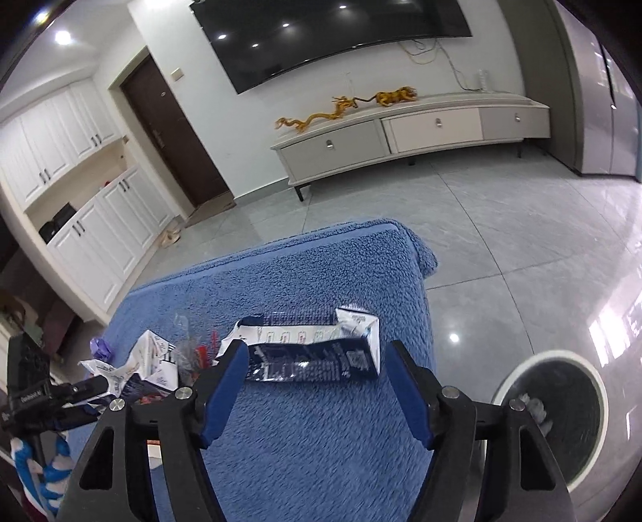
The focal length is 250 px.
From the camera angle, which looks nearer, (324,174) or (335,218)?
(335,218)

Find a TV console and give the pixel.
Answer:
(409, 136)

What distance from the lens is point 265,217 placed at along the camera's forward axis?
1.570 m

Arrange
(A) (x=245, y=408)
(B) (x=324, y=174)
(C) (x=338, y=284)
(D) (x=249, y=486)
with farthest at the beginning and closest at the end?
(B) (x=324, y=174) > (C) (x=338, y=284) > (A) (x=245, y=408) > (D) (x=249, y=486)

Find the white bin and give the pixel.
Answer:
(562, 413)

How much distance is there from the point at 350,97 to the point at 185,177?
2.044m

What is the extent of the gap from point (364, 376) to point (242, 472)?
0.122m

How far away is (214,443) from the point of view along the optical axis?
16.3 centimetres

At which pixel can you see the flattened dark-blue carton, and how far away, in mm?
(316,353), 167 mm

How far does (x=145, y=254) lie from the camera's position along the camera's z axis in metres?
2.063

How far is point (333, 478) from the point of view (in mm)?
120

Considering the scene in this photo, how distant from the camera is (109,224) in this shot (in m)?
1.665

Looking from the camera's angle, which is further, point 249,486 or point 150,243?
point 150,243

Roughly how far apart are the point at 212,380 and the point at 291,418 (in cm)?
10.8

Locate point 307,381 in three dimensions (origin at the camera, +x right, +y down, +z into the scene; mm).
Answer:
(-8, 78, 178)

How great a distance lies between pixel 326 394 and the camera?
0.166 m

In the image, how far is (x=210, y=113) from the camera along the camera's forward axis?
133.9 centimetres

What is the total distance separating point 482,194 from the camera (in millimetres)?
954

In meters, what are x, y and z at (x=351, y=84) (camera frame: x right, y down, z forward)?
(0.210, -1.180, 1.147)

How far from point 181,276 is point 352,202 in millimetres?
1087
